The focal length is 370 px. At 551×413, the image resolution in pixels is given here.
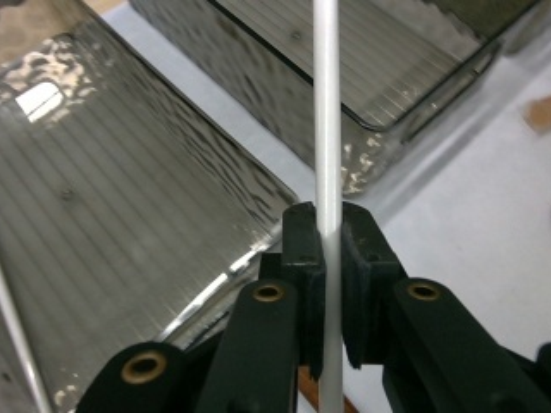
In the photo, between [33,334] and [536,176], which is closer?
[33,334]

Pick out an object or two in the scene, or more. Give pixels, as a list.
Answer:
- white chopstick (324,110)

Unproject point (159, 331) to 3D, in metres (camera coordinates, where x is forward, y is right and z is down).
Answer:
(0.202, -0.062, 0.067)

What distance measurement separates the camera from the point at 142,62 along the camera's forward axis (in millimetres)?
185

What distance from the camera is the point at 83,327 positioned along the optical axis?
0.205 m

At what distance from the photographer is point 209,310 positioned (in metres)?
0.207

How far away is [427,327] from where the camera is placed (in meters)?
0.060

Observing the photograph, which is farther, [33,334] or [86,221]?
[86,221]

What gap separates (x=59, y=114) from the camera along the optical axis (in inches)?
10.39

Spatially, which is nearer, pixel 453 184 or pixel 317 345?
pixel 317 345

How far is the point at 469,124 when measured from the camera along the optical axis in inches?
10.04

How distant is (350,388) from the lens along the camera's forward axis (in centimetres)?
19.0

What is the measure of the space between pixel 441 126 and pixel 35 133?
0.279 metres

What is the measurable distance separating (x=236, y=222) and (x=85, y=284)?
9.2 cm

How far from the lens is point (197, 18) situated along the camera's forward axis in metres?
0.228

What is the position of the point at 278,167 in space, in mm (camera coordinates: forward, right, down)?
(245, 2, -25)

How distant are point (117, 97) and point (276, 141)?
0.390 feet

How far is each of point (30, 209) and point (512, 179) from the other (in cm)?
30.7
